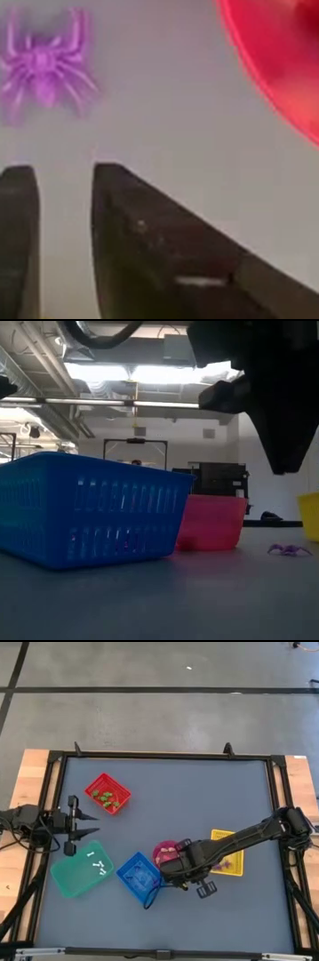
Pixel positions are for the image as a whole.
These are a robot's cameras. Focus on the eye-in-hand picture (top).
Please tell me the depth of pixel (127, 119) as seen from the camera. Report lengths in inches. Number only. 7.1
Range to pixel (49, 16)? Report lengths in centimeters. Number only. 16.3
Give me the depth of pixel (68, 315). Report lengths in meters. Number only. 0.206
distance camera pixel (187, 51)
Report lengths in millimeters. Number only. 175
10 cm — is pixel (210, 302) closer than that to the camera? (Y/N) Y
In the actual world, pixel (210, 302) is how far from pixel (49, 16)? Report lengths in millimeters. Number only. 109
